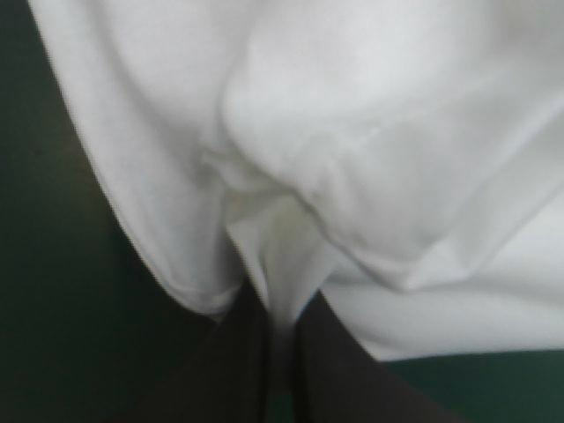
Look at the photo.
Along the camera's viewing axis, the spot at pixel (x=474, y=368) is 5 in out.
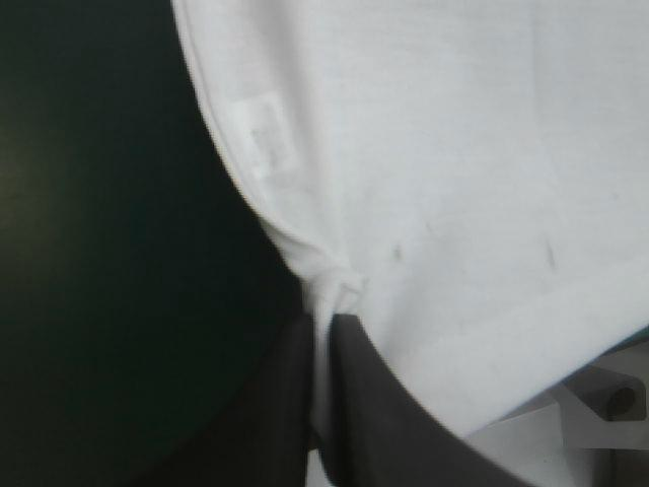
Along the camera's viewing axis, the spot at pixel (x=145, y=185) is 6 in out.
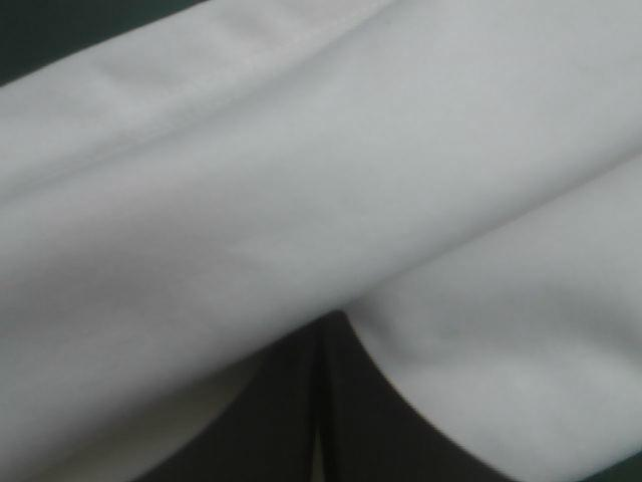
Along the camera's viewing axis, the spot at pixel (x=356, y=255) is 4 in out.
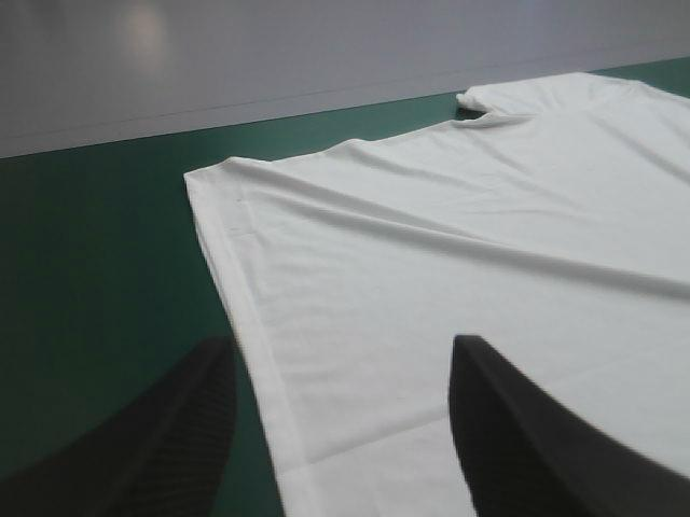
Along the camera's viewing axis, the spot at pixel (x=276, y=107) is 29 in out.
